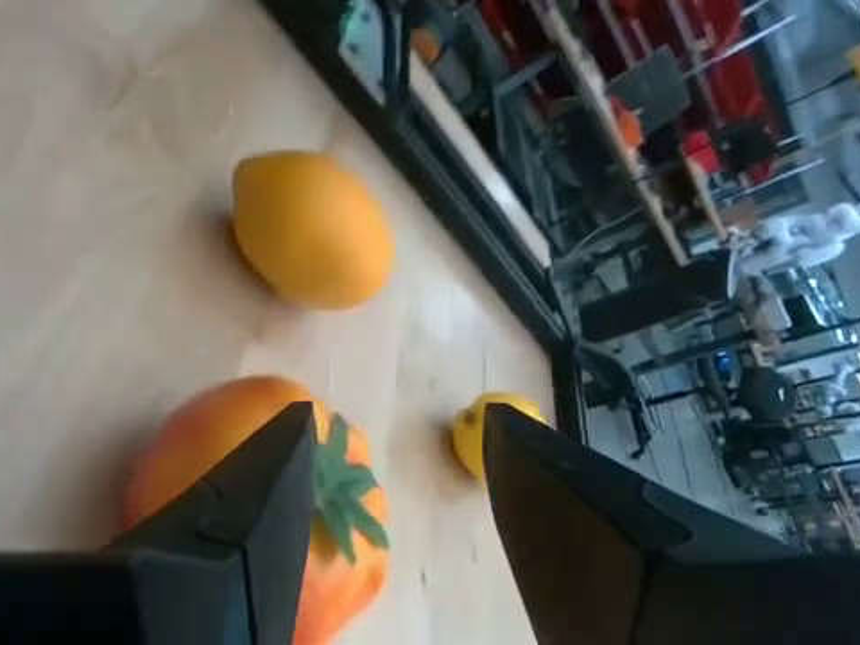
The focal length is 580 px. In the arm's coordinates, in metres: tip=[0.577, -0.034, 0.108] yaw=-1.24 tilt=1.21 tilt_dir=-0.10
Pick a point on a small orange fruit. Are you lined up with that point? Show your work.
Small orange fruit: at (312, 230)
Where the gripper would land if lowered vertically: (101, 540)
Gap right in the image ~ 0.030 m
Gap up in the image ~ 0.118 m
Image right, in the arm's axes = (cos(yaw), sin(yaw)) = (cos(-1.24), sin(-1.24)) = (0.325, -0.946)
Image up, in the arm's axes = (-sin(yaw), cos(yaw)) = (0.946, 0.325)
Move = gap right * image right + gap up * image up = 0.030 * (0.325, -0.946) + 0.118 * (0.946, 0.325) = (0.121, 0.010) m
Goal = tip + move = (0.577, -0.034) + (0.121, 0.010) = (0.698, -0.024) m
Distance to move = sqrt(0.121**2 + 0.010**2) = 0.121 m
Lined up (within 0.02 m)? 0.121 >= 0.02, so no
